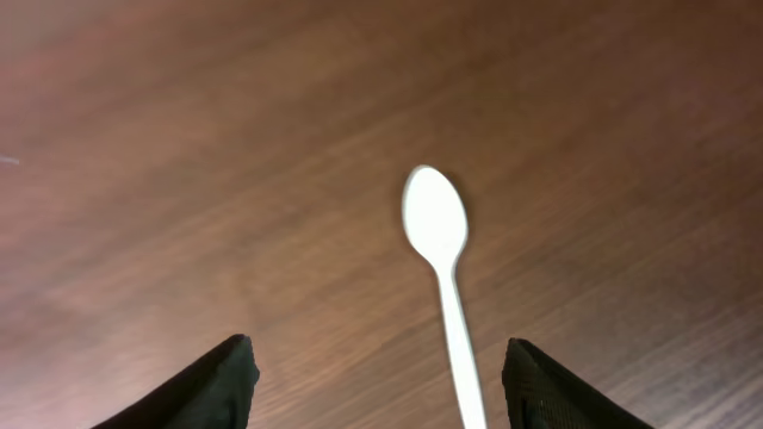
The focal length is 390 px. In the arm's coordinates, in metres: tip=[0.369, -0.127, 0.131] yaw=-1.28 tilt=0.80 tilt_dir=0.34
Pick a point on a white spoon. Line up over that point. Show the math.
White spoon: at (433, 207)
Where the gripper would land: (392, 359)
Offset right in the picture ≈ 0.028 m
Offset up in the picture ≈ 0.093 m
Picture right, in the arm's axes = (cos(yaw), sin(yaw)) = (cos(-1.28), sin(-1.28)) = (0.287, -0.958)
Picture up, in the arm's axes = (-sin(yaw), cos(yaw)) = (0.958, 0.287)
Move = offset right × picture right + offset up × picture up = 0.028 × (0.287, -0.958) + 0.093 × (0.958, 0.287) = (0.097, 0.000) m
Goal = tip + move = (0.369, -0.127) + (0.097, 0.000) = (0.466, -0.127) m
Distance to move = √(0.097² + 0.000²) = 0.097 m
Lined up before the move (within 0.02 m)? 0.097 ≥ 0.02, so no
